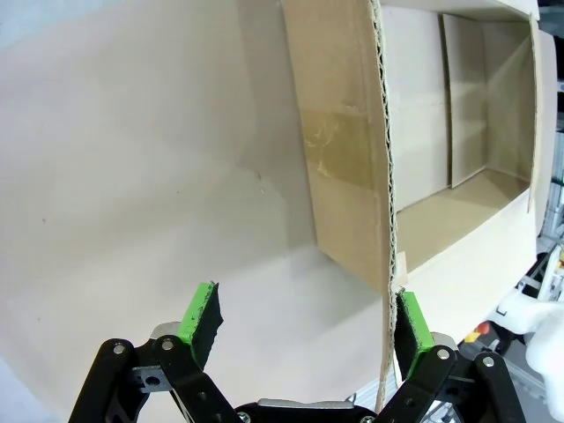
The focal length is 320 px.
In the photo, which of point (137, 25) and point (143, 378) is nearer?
point (143, 378)

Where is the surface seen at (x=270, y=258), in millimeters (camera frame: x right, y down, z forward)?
(-13, 43, 321)

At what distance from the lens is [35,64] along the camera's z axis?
16.9 cm

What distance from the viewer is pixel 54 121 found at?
192mm

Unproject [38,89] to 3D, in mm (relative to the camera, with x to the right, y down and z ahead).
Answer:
(-185, -96, 177)

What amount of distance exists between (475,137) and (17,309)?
606 mm

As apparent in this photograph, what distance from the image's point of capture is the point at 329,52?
0.209m

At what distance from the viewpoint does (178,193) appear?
0.258m

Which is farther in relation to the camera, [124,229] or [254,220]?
[254,220]

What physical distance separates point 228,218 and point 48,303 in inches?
7.49

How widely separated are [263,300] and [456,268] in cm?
21.0

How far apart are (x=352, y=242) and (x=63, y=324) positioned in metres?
0.280

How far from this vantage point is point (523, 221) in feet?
1.211

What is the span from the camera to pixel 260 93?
26.2cm

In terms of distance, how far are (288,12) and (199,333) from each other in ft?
0.835

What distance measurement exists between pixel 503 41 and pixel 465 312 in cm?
37.7

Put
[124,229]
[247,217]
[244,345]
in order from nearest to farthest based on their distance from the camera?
[124,229] < [247,217] < [244,345]

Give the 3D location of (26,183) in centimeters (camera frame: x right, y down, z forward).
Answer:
(-20.2, -2.6, 19.4)

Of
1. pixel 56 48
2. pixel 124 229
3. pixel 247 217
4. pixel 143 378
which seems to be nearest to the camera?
pixel 143 378

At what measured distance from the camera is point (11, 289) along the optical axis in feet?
0.678

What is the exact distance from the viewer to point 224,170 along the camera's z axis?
0.887ft

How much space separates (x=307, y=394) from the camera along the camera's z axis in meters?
0.433

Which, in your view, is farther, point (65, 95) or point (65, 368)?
point (65, 368)
